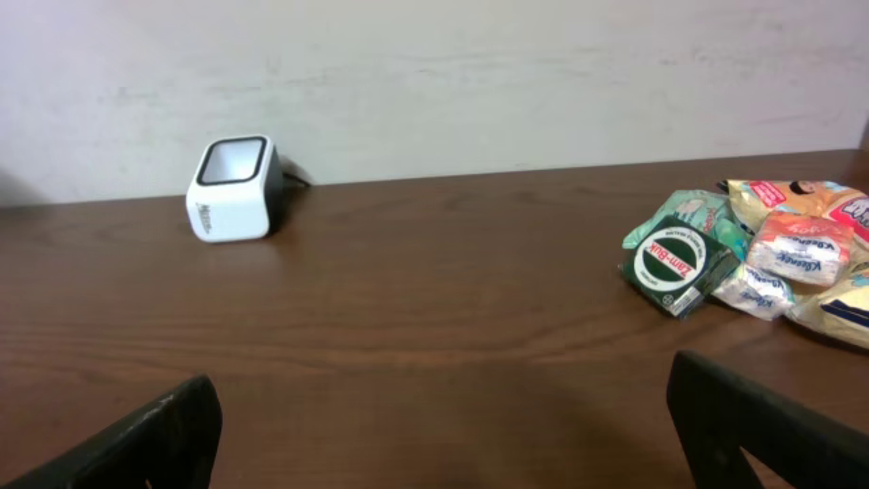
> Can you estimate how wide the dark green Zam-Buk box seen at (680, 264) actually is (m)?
0.063 m.
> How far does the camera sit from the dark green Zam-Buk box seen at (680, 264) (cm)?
33.6 cm.
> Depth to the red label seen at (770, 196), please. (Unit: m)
0.367 m.
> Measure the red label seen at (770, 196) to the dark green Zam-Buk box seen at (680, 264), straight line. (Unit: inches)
4.5 in.
